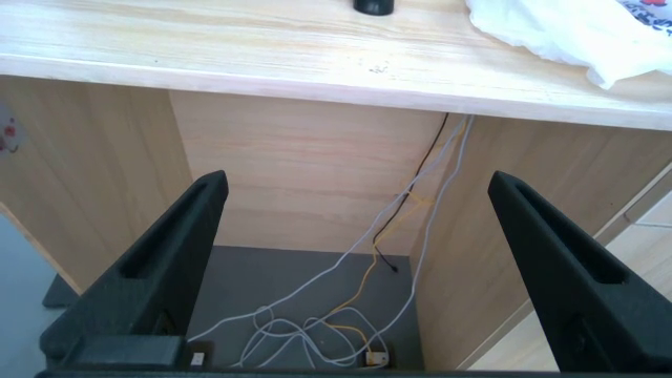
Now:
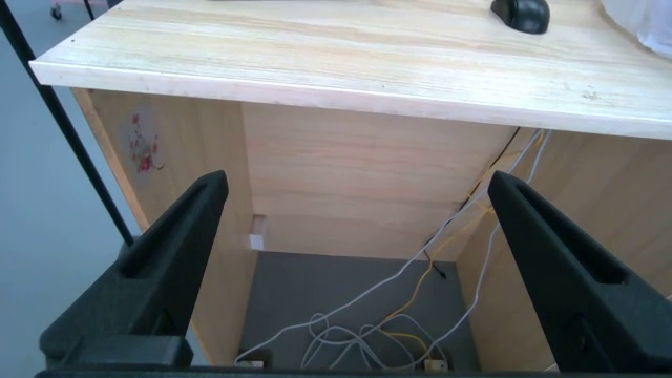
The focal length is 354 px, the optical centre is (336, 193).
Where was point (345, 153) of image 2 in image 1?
[280, 145]
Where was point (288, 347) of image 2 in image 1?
[230, 337]
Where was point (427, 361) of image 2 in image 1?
[368, 353]
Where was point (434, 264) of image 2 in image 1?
[384, 257]
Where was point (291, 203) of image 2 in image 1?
[234, 195]
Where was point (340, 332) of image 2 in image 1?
[284, 324]
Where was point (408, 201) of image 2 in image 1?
[350, 193]
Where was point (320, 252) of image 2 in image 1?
[272, 245]
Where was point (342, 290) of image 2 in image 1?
[291, 283]
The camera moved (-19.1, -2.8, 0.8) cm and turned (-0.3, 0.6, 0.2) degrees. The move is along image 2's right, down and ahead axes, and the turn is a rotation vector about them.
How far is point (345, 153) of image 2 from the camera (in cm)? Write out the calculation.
Match in image 1: (280, 145)
Lens distortion: small
Without the rotation = (280, 145) rotated by (0.3, -0.6, -0.2) degrees = (276, 143)
Disparity in x = 276 - 345 = -69 px
Pixels from centre = 276 - 336 = -60 px
Depth = (focal length · move right - pixels from centre · move ahead) / disparity = (354 · (-19.1) - (-60) · 0.8) / (-69) = (-6761.4 - (-48)) / (-69) = -6713.4 / (-69) = 97.3 cm
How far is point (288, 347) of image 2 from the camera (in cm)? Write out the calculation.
Match in image 1: (230, 337)
Lens distortion: small
Without the rotation = (230, 337) rotated by (0.3, -0.6, -0.2) degrees = (227, 336)
Disparity in x = 227 - 288 = -61 px
Pixels from centre = 227 - 336 = -109 px
Depth = (focal length · move right - pixels from centre · move ahead) / disparity = (354 · (-19.1) - (-109) · 0.8) / (-61) = (-6761.4 - (-87.2)) / (-61) = -6674.2 / (-61) = 109.4 cm
